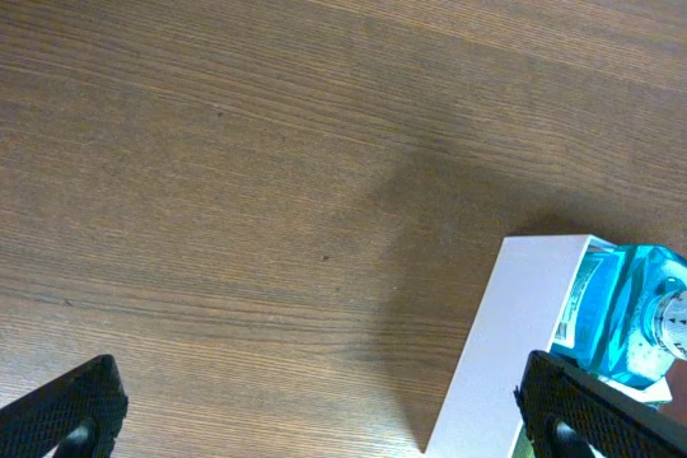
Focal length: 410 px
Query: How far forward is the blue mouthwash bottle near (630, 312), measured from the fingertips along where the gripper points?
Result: 10.1 centimeters
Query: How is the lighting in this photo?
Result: The scene is well lit, with a soft shadow falling on the wooden surface.
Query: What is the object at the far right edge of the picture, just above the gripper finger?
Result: A bottle of blue liquid
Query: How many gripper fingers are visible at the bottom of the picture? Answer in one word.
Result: Two
